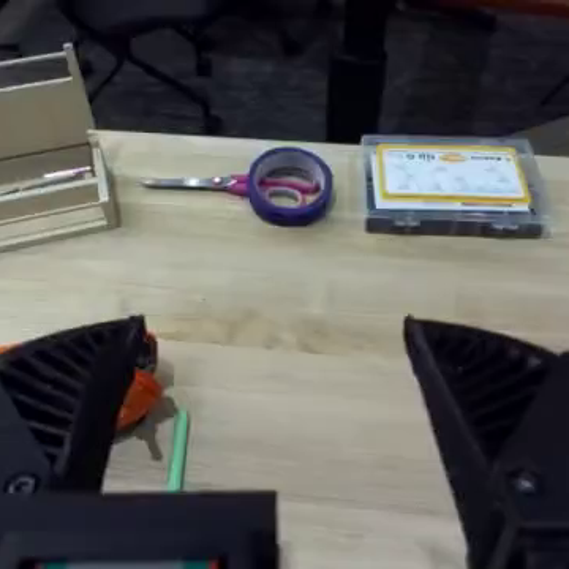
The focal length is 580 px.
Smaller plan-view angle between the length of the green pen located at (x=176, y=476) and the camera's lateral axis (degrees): 90 degrees
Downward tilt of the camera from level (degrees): 51 degrees
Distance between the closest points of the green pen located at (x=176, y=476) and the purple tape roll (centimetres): 23.4 cm
